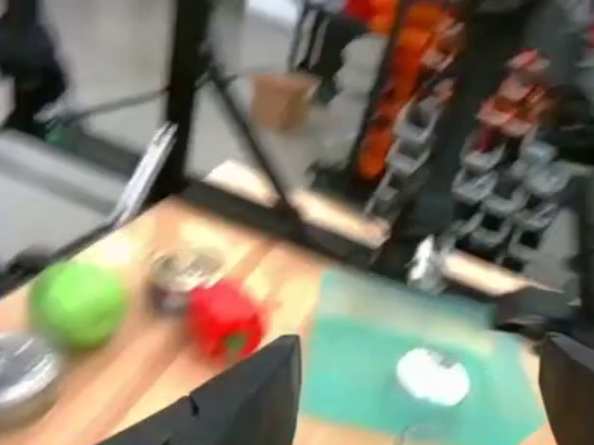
1. Please say distance from gripper finger tip until the can at (0, 372). Round it. Don't use digits.
Forty-two centimetres
2. Which way, and how far, should the hand shift sideways to be centered on the green apple at (77, 292)? Round it. Don't use digits.
Left: twenty-eight centimetres
3. lateral delta fingertips to the red pepper at (227, 328)
Round it. Don't use digits.
Left: fifteen centimetres
4. Along the approach direction, how far must the gripper still advance to reach the red pepper at (227, 328)? Round it. Don't use digits.
Thirty-three centimetres
